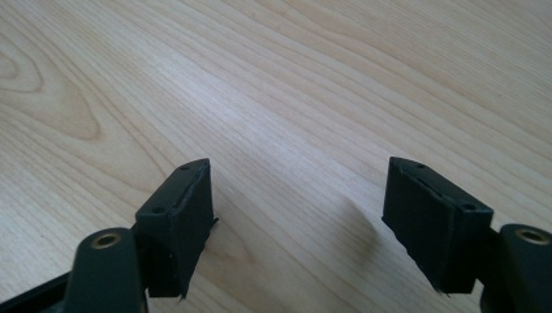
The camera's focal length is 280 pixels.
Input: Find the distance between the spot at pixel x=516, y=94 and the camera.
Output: About 154 mm.
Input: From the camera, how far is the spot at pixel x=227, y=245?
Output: About 103 mm.
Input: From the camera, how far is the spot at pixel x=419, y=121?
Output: About 138 mm.
